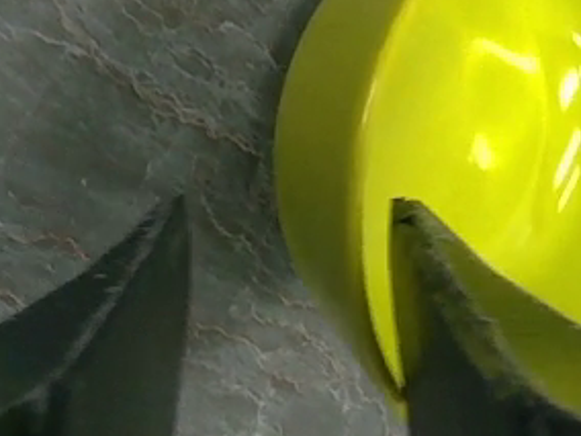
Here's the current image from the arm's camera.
(1) Which is further into the scene, the lime-green bowl @ (x=543, y=93) or the spot at pixel (x=404, y=297)?
Solution: the lime-green bowl @ (x=543, y=93)
(2) Quick one: depth of the spot at pixel (x=15, y=328)? (Unit: inches)
Solution: 3.7 inches
(3) Which object lies further away from the lens, the spot at pixel (x=455, y=93) or the spot at pixel (x=185, y=48)?
Solution: the spot at pixel (x=455, y=93)
(4) Which lies at a shorter distance from the camera: the spot at pixel (x=379, y=240) or the spot at pixel (x=115, y=113)?
Solution: the spot at pixel (x=115, y=113)
